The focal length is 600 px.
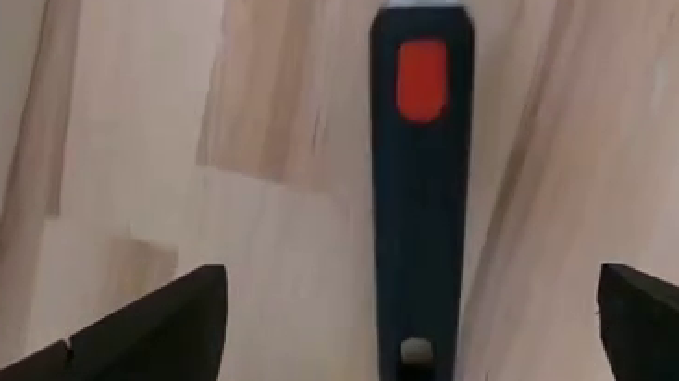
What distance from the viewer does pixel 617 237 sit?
0.174 metres

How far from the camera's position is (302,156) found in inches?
7.15

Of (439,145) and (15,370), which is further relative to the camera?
(439,145)

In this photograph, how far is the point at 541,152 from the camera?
17.3 centimetres

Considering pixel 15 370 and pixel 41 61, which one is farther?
pixel 41 61

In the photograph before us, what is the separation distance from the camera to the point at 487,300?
0.596 feet

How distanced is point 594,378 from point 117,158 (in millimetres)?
163

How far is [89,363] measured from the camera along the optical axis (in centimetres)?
7.0

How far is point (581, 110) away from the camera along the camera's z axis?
0.556ft

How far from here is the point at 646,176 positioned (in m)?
0.170

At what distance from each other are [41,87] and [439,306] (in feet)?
0.452

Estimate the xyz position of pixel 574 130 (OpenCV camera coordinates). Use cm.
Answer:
(6.8, -1.7, 17.1)

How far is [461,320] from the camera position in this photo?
7.23 inches

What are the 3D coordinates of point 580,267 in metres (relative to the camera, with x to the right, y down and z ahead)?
(0.072, 0.023, 0.176)

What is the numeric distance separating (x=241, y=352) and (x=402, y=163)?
0.283 ft

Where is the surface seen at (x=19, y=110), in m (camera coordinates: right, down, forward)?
(-0.100, -0.025, 0.190)

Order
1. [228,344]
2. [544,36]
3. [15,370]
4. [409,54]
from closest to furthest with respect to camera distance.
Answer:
1. [15,370]
2. [409,54]
3. [544,36]
4. [228,344]

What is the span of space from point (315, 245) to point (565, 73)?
8.9cm

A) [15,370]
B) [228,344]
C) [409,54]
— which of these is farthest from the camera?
[228,344]

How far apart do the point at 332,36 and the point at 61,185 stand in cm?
9.8

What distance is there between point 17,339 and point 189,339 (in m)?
0.145

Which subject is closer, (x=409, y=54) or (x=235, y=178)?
(x=409, y=54)

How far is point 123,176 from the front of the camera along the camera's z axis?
189 mm
